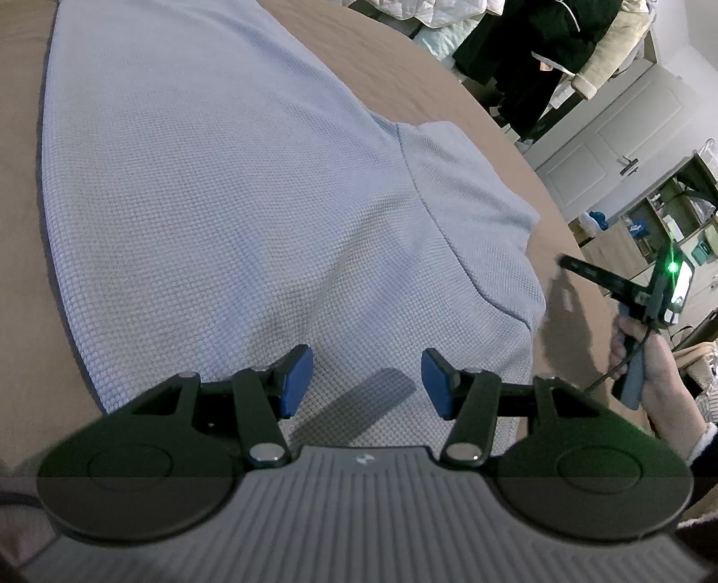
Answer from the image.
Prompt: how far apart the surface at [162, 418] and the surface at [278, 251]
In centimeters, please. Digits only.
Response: 11

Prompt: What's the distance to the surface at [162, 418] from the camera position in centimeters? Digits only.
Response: 6

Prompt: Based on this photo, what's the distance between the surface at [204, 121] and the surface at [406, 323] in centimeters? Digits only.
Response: 18

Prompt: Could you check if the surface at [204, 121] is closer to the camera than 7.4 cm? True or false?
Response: False.

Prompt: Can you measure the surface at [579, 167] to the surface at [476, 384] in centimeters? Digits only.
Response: 347

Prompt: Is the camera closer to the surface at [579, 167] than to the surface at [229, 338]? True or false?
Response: False.

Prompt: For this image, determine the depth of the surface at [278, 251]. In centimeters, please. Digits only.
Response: 16

